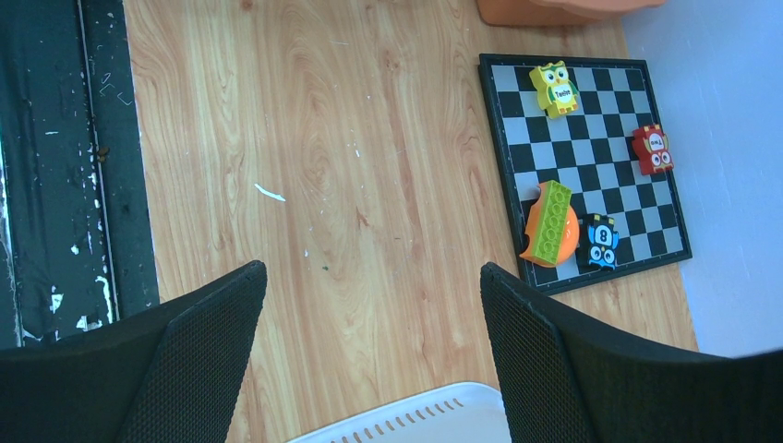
1. what's the forward distance to the white basket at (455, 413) from the fingertips along the gripper's axis
3.5cm
2. The white basket: left or right of the hand?
Right
